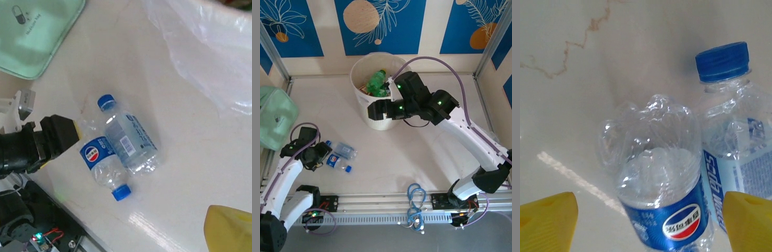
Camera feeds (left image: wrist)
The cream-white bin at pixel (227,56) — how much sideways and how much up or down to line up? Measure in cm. 7.0 centimetres to the right and 4.5 centimetres up.
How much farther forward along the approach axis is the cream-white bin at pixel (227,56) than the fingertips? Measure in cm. 7.3 centimetres more.
